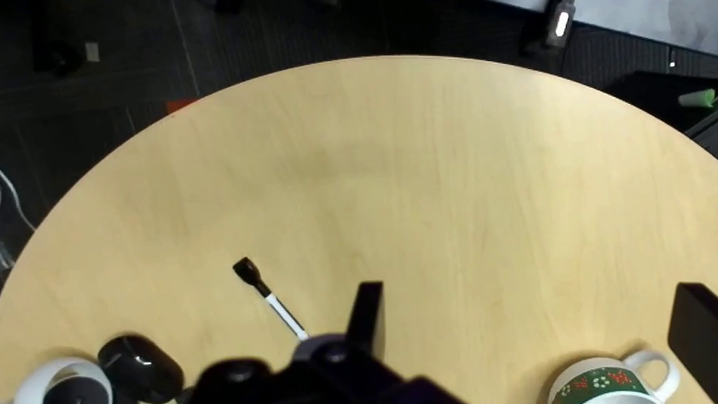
The mug at (600, 392) stays put; if you carried the black mouse at (142, 370) there, would you move it right or left across the image?
Options: left | right
right
Is the mug at (600, 392) positioned on the right or on the left of the marker at (245, 270), as seen in the image?
Options: right | left
right
Which way in the image, up or down, should the robot move the marker at (245, 270) to put it at the mug at (600, 392)?
Options: up | down
down
Ignoring horizontal offset, is the black mouse at (142, 370) down or up from the marker at (245, 270) in the frame?
Options: up | down
down
